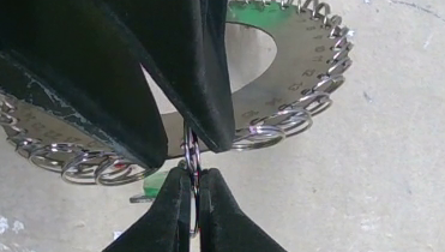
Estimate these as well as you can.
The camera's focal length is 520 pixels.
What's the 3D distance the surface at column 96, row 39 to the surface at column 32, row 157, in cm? 6.5 cm.
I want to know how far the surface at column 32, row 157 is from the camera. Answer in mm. 168 mm.
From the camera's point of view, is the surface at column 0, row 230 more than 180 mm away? Yes.
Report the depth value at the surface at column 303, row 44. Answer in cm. 20.0 cm.
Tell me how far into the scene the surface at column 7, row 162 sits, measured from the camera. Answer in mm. 261 mm.
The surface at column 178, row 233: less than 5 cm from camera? No.
